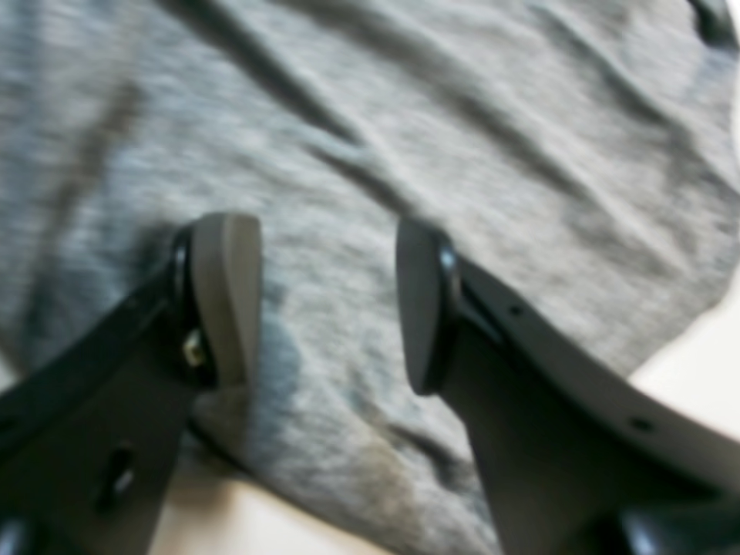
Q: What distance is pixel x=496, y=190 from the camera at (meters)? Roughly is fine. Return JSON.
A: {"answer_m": 0.18}
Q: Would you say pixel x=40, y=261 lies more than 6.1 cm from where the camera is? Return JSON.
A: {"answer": true}
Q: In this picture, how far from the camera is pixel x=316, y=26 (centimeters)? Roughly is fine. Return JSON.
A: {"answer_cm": 16}
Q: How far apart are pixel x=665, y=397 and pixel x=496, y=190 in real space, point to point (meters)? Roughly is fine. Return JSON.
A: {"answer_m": 0.12}
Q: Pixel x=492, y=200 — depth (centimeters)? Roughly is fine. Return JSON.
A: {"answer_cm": 18}
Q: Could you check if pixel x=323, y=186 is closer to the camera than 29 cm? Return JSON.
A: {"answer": true}
